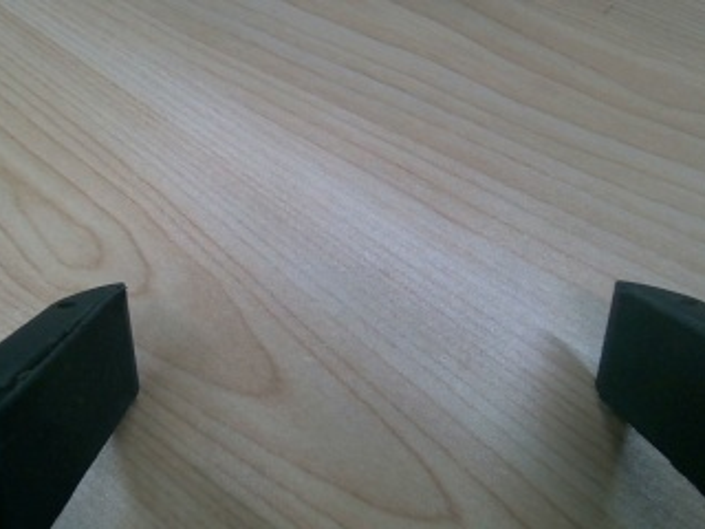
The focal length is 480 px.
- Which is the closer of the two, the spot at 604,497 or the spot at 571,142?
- the spot at 604,497
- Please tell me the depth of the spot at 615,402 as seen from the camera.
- 3.6 in
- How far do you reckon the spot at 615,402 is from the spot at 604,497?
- 0.7 in
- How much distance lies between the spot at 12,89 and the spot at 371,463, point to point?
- 5.4 in
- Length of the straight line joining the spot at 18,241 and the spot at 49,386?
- 2.6 in
